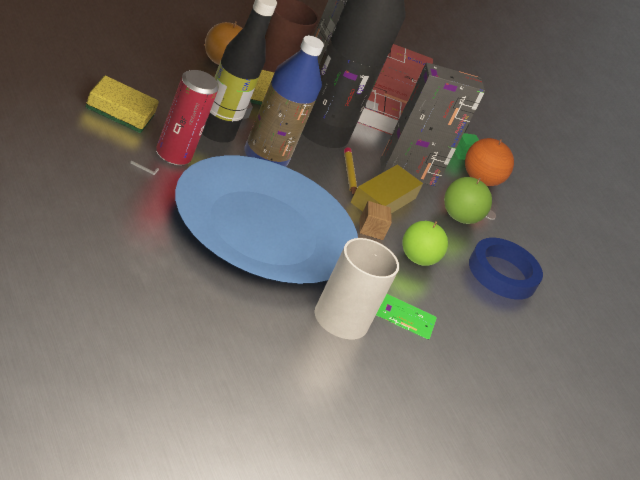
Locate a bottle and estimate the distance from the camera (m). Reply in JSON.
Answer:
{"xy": [287, 105], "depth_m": 2.116}

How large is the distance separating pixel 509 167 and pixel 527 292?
0.26 metres

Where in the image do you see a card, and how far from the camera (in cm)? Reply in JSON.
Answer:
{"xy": [407, 316], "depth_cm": 202.8}

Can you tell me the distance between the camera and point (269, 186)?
2133mm

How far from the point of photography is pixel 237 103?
7.054ft

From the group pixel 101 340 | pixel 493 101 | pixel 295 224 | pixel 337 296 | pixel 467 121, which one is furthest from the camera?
pixel 493 101

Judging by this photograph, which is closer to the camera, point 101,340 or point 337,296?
point 101,340

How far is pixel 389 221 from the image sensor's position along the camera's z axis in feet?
6.97

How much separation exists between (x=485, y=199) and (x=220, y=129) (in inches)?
16.01

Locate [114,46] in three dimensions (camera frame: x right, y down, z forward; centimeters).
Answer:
(-31.5, -29.7, 228.8)

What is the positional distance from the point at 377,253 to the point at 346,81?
367 mm

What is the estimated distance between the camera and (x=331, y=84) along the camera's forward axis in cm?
222.2

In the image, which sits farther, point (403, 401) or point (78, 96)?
point (78, 96)

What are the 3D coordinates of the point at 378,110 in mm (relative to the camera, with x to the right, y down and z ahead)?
(93, -205, 2361)

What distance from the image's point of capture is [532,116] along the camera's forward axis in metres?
2.59

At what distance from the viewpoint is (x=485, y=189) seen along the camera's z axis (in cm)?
222.7

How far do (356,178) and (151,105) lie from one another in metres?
0.33

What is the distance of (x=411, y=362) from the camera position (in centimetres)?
195.7

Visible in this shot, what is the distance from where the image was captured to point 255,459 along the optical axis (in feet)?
5.64
